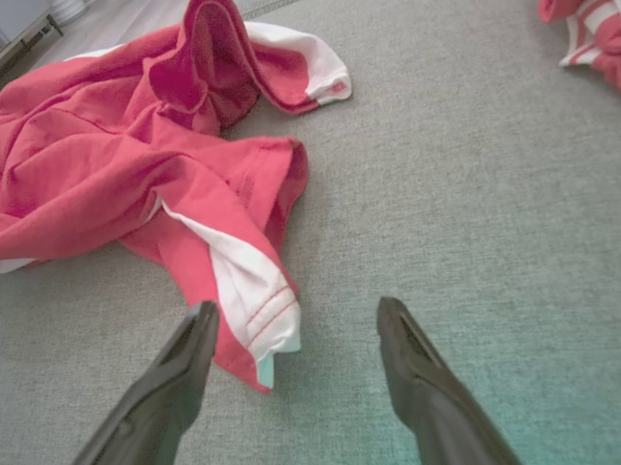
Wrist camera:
Along the viewing direction, how far away is the surface at (250, 388)? [centimetres] A rough figure will do. Answer in JSON. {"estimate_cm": 14}
What's the range from the camera to the surface at (567, 401)? [centimetres] A rough figure will do. Answer in JSON. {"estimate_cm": 11}
Give me the direct distance from the surface at (375, 287) to the surface at (567, 401). [centimetres] A rough figure will do. Answer in JSON. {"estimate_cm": 7}
